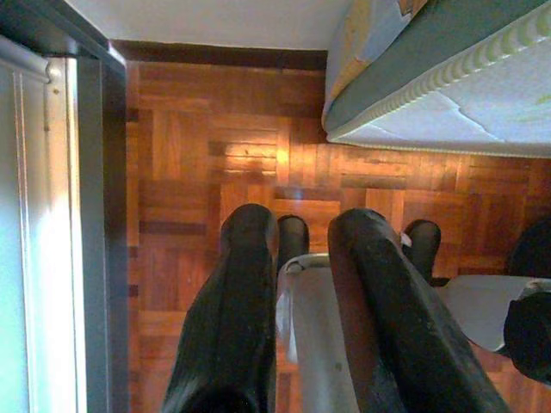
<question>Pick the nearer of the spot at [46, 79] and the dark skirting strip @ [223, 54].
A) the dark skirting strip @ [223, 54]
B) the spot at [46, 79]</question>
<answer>B) the spot at [46, 79]</answer>
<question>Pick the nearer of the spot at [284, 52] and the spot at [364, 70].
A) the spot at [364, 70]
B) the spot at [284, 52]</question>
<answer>A) the spot at [364, 70]</answer>
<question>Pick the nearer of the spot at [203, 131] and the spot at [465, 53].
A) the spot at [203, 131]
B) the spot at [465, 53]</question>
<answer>B) the spot at [465, 53]</answer>
